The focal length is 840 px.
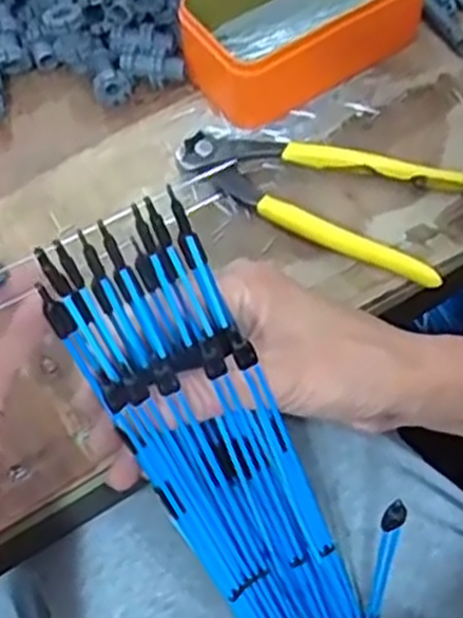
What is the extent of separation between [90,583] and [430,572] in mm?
183

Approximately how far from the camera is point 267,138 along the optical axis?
508 millimetres

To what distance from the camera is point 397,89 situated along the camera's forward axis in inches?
20.65

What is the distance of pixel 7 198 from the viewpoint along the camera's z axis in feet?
1.619

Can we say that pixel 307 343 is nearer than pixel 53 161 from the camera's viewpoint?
Yes

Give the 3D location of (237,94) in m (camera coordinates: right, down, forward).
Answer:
(0.004, -0.122, 0.495)

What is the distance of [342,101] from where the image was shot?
51.9cm

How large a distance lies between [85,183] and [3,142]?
5.9 centimetres

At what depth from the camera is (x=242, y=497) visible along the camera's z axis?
38.2 centimetres

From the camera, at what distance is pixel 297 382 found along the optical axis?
0.324m

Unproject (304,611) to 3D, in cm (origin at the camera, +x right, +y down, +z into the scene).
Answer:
(3.8, 16.0, 43.3)

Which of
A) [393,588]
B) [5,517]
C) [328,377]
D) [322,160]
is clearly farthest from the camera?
[322,160]

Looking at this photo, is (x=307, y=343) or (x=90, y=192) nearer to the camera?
(x=307, y=343)

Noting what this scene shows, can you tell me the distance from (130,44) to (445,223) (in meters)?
0.218

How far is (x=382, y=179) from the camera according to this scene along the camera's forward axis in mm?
480

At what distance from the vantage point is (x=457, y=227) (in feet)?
1.539

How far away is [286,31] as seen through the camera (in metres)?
0.557

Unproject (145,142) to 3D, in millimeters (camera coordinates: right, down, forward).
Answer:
(-51, -98, 511)

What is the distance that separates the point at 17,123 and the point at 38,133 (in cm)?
1.5

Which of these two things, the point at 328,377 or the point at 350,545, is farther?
the point at 350,545

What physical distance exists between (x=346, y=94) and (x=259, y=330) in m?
0.237

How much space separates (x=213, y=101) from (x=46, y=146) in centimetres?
10.2

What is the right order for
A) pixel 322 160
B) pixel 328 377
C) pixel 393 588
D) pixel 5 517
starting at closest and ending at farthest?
pixel 328 377, pixel 5 517, pixel 393 588, pixel 322 160
